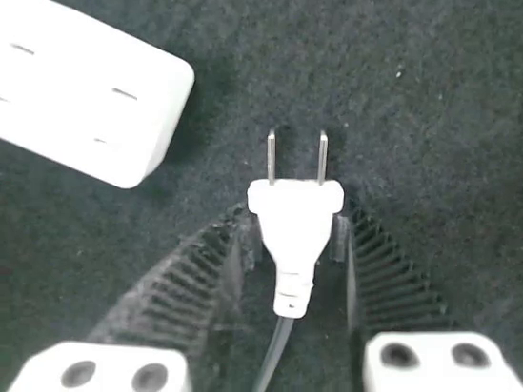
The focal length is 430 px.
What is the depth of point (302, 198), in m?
0.112
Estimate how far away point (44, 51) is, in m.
0.089
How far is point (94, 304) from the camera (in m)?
0.130
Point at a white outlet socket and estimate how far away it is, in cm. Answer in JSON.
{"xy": [88, 126], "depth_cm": 9.4}
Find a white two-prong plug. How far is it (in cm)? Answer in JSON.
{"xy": [292, 218], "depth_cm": 11.3}
